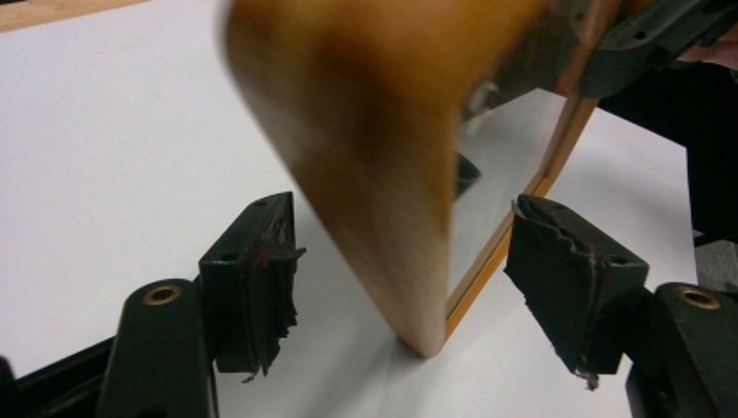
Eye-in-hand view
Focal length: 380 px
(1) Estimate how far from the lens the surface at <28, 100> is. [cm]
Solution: Looks like 23.4cm.
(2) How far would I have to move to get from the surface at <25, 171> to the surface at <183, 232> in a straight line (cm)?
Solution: Just about 9.2cm.
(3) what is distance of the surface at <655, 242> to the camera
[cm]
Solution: Depth: 26.5cm.
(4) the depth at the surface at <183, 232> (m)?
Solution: Somewhere near 0.193m.
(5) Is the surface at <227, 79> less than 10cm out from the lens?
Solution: no
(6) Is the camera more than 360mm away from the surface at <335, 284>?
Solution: no
